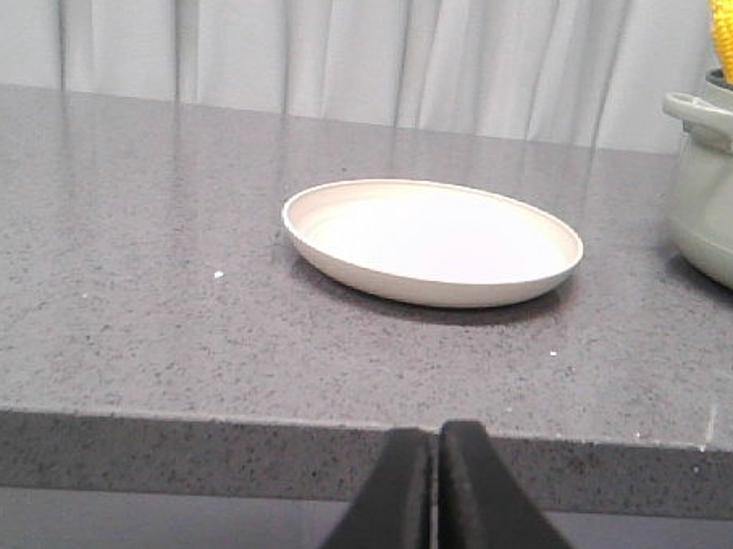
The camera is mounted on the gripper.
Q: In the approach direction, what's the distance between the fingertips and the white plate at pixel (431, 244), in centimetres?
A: 42.6
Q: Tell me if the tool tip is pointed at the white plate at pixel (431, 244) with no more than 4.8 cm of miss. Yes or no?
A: No.
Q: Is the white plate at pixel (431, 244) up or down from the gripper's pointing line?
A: down
